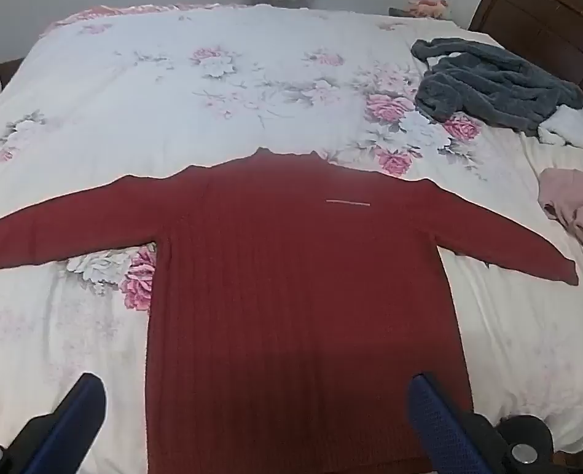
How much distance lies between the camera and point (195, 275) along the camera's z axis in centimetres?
53.3

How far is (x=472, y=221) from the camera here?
69.9 centimetres

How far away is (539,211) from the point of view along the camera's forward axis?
0.769 meters

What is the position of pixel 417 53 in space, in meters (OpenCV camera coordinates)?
(0.479, -0.684, 1.228)

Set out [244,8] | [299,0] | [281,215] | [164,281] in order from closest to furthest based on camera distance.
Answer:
[164,281], [281,215], [244,8], [299,0]

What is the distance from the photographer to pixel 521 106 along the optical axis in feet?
3.157

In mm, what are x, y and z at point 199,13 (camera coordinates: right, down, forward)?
(-343, -909, 1292)

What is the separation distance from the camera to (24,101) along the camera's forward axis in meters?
0.817

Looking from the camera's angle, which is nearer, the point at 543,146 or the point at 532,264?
the point at 532,264

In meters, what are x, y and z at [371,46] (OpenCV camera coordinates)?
(0.308, -0.707, 1.247)

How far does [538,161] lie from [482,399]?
0.747 meters

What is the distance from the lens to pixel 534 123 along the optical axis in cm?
95.1

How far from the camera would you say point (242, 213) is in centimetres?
63.4

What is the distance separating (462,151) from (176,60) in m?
0.866

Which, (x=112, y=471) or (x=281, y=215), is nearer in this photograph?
(x=112, y=471)

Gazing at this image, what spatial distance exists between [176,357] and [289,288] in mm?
193

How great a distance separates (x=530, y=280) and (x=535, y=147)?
0.528 meters

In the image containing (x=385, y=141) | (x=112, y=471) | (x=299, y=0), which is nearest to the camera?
(x=112, y=471)

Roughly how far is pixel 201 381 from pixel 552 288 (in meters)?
0.688

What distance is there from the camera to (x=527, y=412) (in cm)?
48.4

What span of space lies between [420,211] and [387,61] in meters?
0.739

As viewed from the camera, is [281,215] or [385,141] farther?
[385,141]

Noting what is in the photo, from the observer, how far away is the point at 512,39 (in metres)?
1.362
